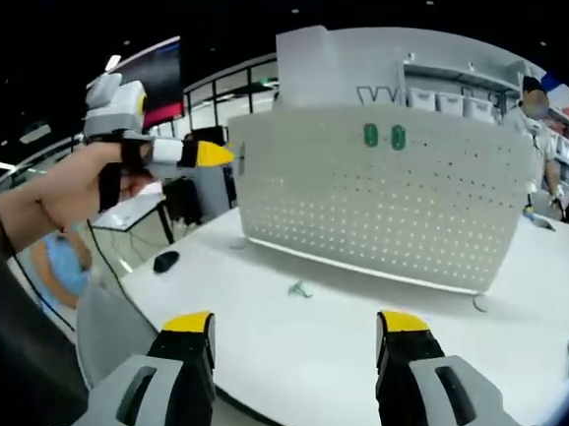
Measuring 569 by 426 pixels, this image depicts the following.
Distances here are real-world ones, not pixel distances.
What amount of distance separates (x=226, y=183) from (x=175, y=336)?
8.261 feet

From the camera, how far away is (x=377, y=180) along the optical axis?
37.0cm

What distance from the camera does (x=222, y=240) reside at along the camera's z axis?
66.3 centimetres

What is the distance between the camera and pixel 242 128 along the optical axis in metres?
0.497

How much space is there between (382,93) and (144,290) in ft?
9.683

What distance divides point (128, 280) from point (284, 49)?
3164mm

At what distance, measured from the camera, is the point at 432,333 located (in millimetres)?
270

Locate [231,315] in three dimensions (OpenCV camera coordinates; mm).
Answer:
(-111, 210, 384)

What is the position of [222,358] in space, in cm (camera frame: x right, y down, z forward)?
(-11.1, 25.2, 28.7)

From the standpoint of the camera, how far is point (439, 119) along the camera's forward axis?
0.848 feet

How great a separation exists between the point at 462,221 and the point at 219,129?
3311 mm

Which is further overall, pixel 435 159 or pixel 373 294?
pixel 373 294

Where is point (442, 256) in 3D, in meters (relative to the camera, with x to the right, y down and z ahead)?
(0.331, 0.090, 0.341)

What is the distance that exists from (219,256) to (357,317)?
0.413 m

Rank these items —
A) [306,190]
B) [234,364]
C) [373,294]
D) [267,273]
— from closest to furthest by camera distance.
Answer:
[234,364] < [373,294] < [306,190] < [267,273]

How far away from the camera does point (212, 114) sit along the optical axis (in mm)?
4356

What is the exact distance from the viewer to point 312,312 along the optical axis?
37.8 cm

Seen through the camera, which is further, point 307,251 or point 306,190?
point 307,251

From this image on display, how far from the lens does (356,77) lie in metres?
2.205

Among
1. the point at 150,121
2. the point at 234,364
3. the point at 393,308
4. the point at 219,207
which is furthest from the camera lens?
the point at 219,207

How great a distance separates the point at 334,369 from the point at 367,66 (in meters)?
3.005

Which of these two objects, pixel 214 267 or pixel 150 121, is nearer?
pixel 214 267

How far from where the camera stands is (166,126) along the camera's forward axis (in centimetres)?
488.5
